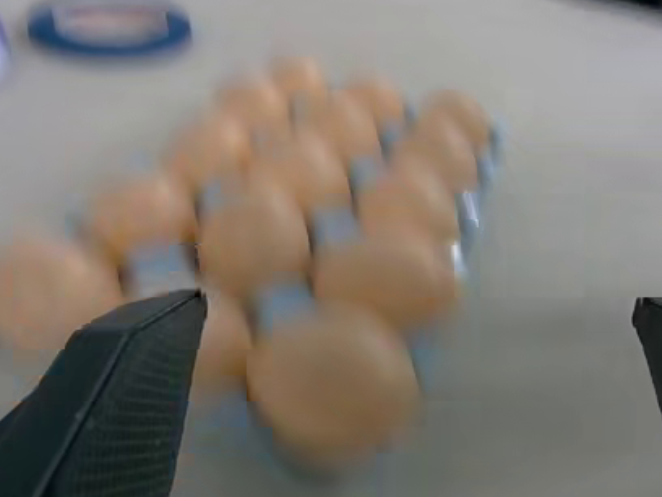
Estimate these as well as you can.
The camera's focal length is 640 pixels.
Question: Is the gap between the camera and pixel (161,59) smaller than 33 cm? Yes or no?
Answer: No

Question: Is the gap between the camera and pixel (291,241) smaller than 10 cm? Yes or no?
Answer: No

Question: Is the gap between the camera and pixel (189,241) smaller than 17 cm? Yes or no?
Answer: No

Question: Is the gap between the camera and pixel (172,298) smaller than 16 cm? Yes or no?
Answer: Yes

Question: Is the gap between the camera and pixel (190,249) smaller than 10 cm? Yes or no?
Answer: No

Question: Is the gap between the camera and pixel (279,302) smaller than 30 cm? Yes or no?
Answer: Yes

